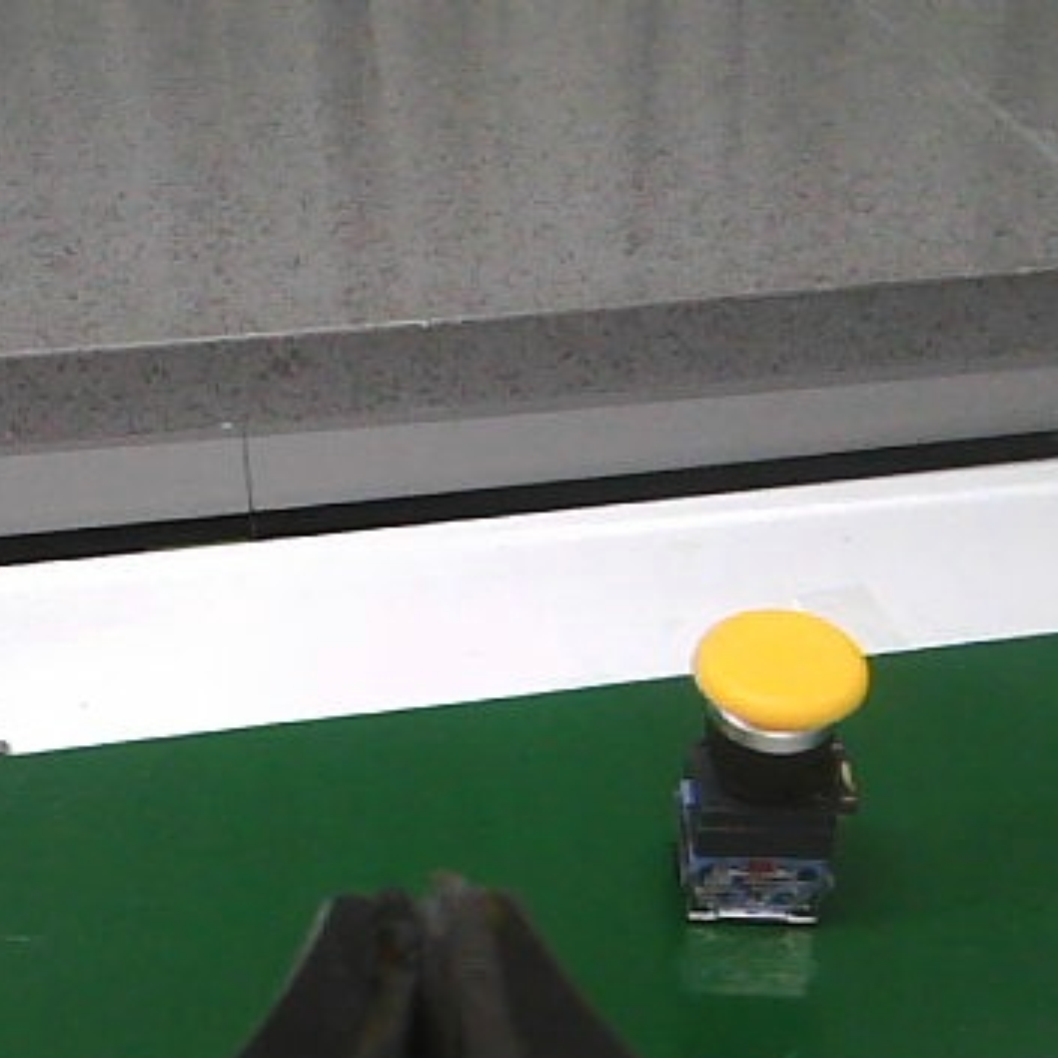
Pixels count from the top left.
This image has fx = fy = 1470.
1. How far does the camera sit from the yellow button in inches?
About 13 inches from the camera.
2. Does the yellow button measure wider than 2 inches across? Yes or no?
No
